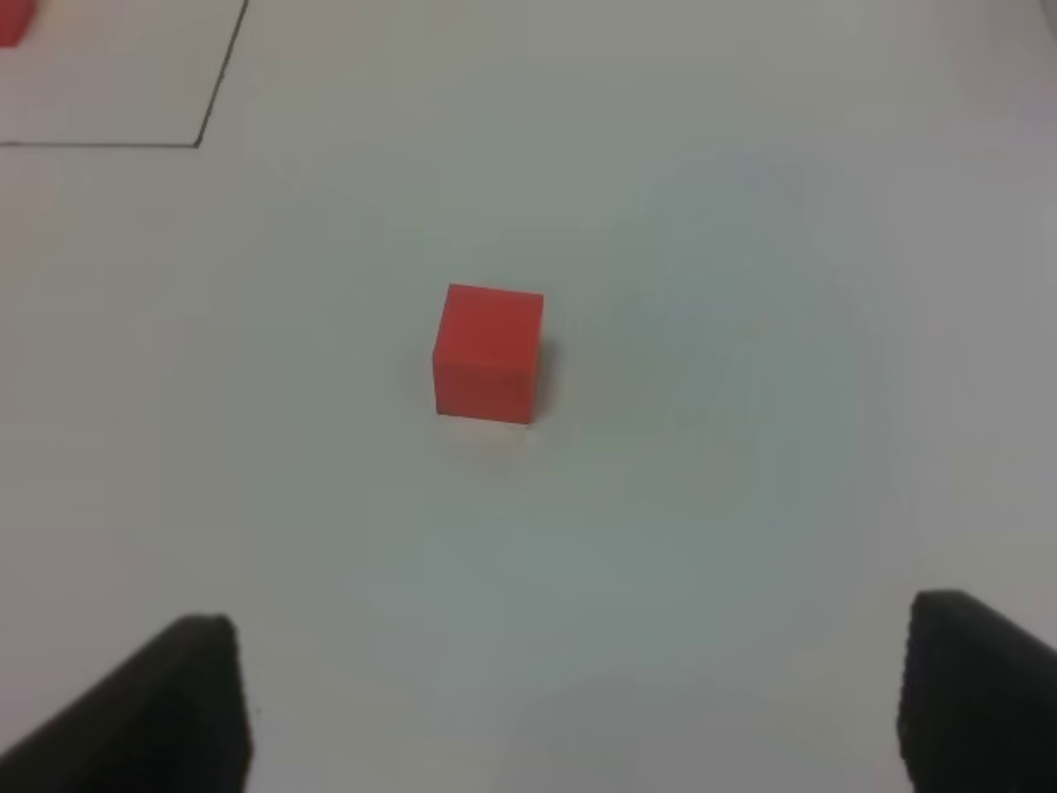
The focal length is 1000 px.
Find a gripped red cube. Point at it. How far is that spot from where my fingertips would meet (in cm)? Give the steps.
Where the fingertips would meet: pixel (552, 648), depth ≈ 12.0 cm
Gripped red cube: pixel (486, 354), depth ≈ 38.3 cm
Forward = object depth - fingertip depth = 38.3 - 12.0 = 26.3 cm
Right of the fingertips ≈ -2.0 cm
Down from the fingertips ≈ -4.7 cm
Distance = √(forward² + right² + down²) = √(26.3² + (-2.0)² + (-4.7)²) = 26.8 cm
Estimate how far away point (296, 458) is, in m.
0.405
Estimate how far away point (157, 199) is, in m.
0.496
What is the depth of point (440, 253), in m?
0.478
